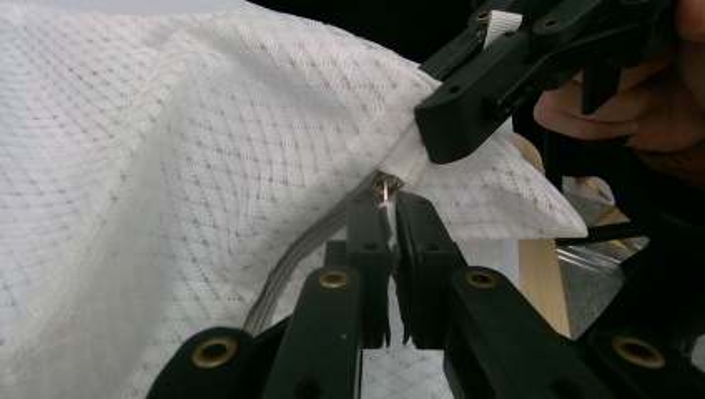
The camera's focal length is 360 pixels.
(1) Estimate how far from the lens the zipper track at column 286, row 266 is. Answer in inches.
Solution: 4
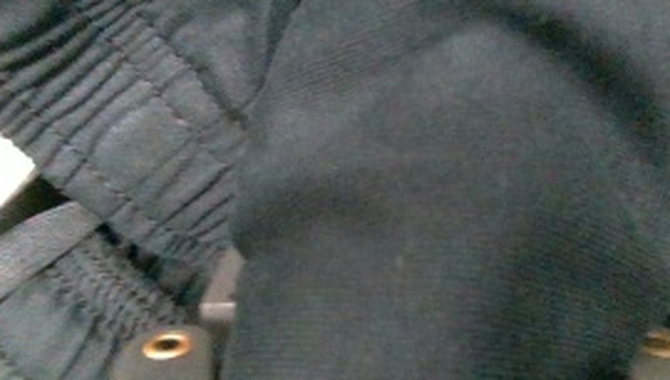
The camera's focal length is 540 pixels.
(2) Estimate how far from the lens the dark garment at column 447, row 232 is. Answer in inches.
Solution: 2
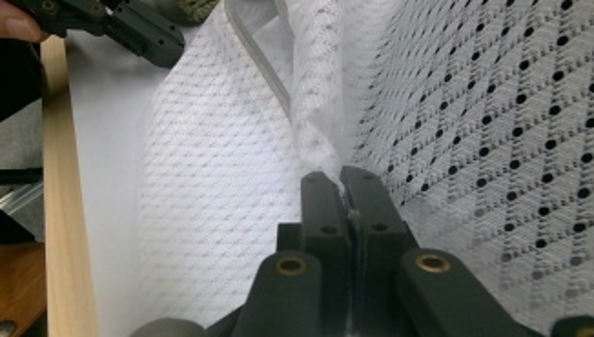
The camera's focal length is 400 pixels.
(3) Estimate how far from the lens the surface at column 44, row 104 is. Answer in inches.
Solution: 12
